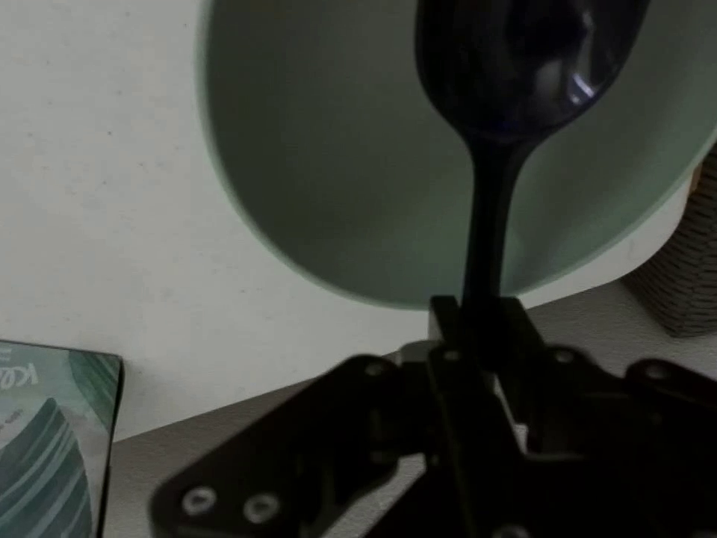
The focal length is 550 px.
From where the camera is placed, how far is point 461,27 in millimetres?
132

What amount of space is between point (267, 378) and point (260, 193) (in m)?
0.194

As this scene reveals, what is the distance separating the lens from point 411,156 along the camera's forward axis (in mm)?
216

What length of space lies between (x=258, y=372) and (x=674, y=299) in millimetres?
389

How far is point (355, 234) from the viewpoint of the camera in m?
0.194

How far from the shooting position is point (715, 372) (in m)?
0.516

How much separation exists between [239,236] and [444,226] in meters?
0.099

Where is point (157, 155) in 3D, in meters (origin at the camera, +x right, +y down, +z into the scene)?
(-0.079, -0.045, 0.221)

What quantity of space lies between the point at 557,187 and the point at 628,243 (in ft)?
0.433

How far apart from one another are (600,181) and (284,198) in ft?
0.359

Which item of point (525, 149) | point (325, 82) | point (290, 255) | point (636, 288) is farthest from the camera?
point (636, 288)

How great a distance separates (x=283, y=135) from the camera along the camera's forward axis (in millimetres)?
182

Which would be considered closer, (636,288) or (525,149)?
(525,149)

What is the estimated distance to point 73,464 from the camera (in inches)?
9.57

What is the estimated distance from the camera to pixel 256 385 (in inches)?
13.16

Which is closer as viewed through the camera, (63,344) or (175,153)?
(175,153)

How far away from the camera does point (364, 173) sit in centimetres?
20.7

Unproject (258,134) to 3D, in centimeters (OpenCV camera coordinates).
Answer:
(-3.0, -4.1, 16.6)

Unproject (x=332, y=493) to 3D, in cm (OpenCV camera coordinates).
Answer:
(-0.5, 4.3, 10.5)

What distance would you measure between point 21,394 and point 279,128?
179mm

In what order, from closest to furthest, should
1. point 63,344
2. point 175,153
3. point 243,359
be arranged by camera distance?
1. point 175,153
2. point 63,344
3. point 243,359

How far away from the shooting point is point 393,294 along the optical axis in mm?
185

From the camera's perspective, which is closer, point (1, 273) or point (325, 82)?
point (325, 82)
